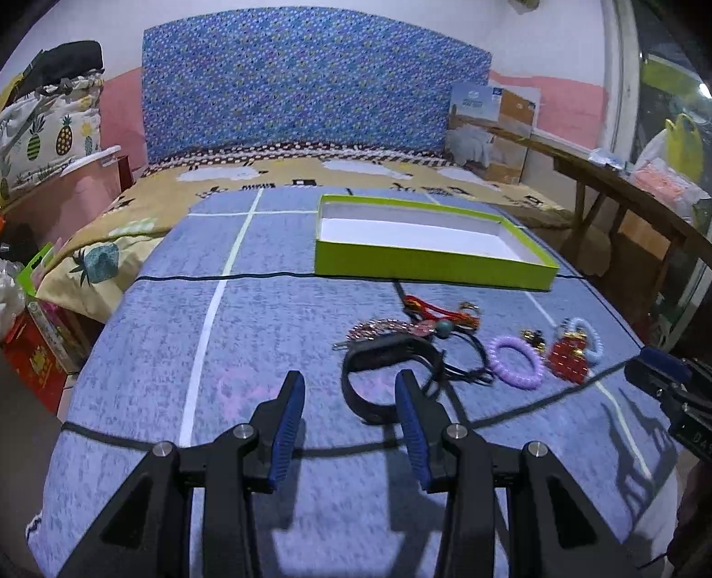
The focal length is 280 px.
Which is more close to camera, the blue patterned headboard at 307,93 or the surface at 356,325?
surface at 356,325
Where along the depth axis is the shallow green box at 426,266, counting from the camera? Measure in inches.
10
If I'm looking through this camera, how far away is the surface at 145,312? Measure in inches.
7
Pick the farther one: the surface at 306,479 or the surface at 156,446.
surface at 306,479
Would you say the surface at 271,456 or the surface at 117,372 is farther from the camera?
surface at 117,372
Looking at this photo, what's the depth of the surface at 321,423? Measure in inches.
5
